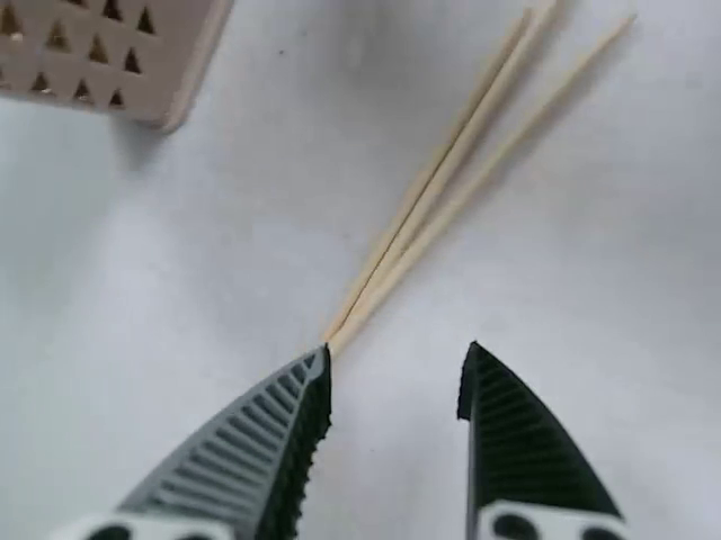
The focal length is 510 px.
**Question:** Estimate how far from the lens the loose chopsticks located at (433,189) is.
**Answer:** 18.8 cm.

**Question:** Estimate the camera's range to pixel (267,461).
**Answer:** 9.5 cm.

**Question:** Which is nearer in depth, pixel (62,461) or pixel (590,27)?
**Answer:** Pixel (590,27).

**Question:** Which of pixel (550,254) or pixel (115,398) is the shorter distance from the camera?
**Answer:** Pixel (550,254).

**Question:** I want to know how far pixel (99,329) is from the camera.
**Answer:** 26.6 cm.

